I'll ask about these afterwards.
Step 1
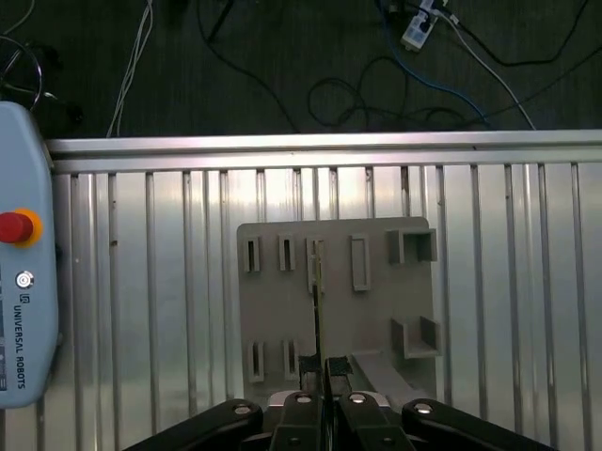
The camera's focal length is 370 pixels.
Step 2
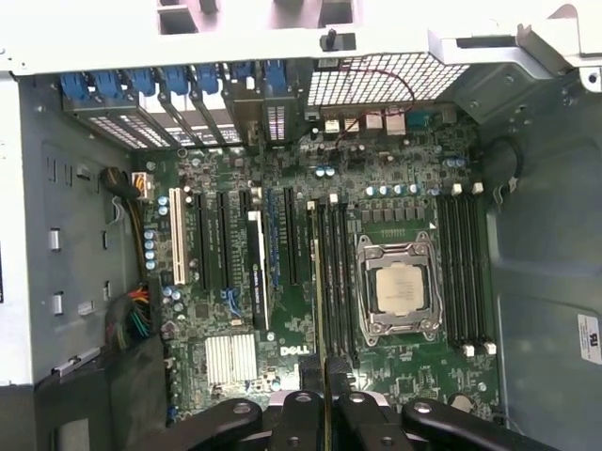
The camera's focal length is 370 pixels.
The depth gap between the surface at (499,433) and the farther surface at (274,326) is ten inches.
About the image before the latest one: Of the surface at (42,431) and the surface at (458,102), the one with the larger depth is the surface at (458,102).
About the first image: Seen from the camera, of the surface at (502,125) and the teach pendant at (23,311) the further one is the surface at (502,125).
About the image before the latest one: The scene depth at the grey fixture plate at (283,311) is fifteen inches.
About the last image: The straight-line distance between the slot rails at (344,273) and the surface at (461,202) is five inches.
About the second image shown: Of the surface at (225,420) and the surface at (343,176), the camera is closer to the surface at (225,420).
